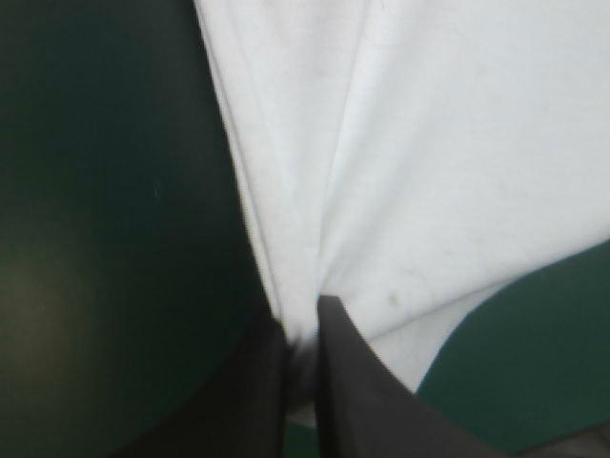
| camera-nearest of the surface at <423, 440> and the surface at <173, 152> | the surface at <423, 440> |
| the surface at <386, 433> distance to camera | 2.5 inches |
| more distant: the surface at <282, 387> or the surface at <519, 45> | the surface at <519, 45> |
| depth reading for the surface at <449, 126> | 8.7 inches |
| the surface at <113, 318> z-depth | 7.8 inches |
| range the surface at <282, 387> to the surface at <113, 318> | 5.2 inches |
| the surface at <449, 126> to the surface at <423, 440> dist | 7.1 inches |
